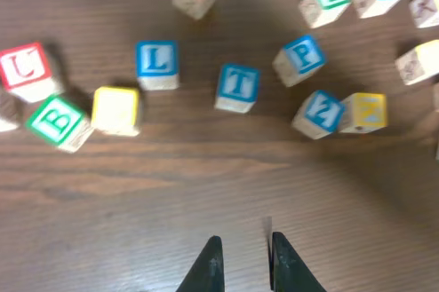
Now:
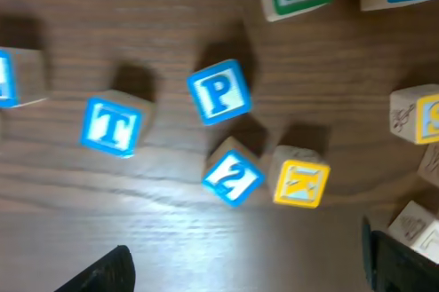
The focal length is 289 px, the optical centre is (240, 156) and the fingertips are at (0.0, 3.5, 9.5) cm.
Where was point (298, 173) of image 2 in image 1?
[365, 101]
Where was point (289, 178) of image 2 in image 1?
[359, 107]
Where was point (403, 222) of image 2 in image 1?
out of view
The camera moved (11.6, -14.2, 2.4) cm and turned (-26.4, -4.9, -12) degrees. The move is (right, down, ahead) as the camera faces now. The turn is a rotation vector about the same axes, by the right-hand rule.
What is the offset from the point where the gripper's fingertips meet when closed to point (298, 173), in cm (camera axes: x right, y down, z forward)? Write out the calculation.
Match in image 1: (365, 101)
Lens distortion: small
Without the rotation = (365, 101) rotated by (26.4, 4.9, 12) degrees = (454, -28)
Parallax in y = -28 − 173 = -201 px
Pixels from centre = -28 − 156 = -184 px
Depth = (focal length × move down − pixels from centre × move ahead) / parallax = (289 × (-14.2) − (-184) × 2.4) / (-201) = (-4103.8 − (-441.6)) / (-201) = -3662.2 / (-201) = 18.2 cm
Right of the camera = (x − centre x) × depth / focal length = (298 − 240) × 18.2 / 289 = 3.7 cm
Down from the camera = (y − centre y) × depth / focal length = (173 − 156) × 18.2 / 289 = 1.1 cm
Offset = (right, down, depth) − fingertips = (3.7, 1.1, 18.2) − (0.0, 3.5, 9.5) = (3.7, -2.4, 8.7) cm
Is that point where the fingertips would close? no
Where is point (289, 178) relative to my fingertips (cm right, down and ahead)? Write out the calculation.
Match in image 1: (359, 107)
Lens distortion: small
Without the rotation = (359, 107) rotated by (26.4, 4.9, 12) degrees = (442, -21)
Parallax in y = -21 − 178 = -199 px
Pixels from centre = -21 − 156 = -177 px
Depth = (focal length × move down − pixels from centre × move ahead) / parallax = (289 × (-14.2) − (-177) × 2.4) / (-199) = (-4103.8 − (-424.8)) / (-199) = -3679 / (-199) = 18.5 cm
Right of the camera = (x − centre x) × depth / focal length = (289 − 240) × 18.5 / 289 = 3.1 cm
Down from the camera = (y − centre y) × depth / focal length = (178 − 156) × 18.5 / 289 = 1.4 cm
Offset = (right, down, depth) − fingertips = (3.1, 1.4, 18.5) − (0.0, 3.5, 9.5) = (3.1, -2.1, 9.0) cm
Is that point where the fingertips would close? no
